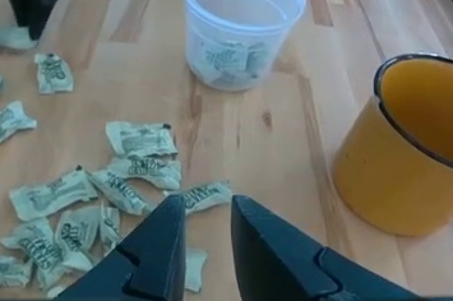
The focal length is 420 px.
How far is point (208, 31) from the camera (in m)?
0.342
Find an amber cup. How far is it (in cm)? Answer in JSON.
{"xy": [444, 138], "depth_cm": 32.9}
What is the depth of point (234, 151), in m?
0.354
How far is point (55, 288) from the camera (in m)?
0.258
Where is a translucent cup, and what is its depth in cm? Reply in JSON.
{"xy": [246, 1], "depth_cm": 40.5}
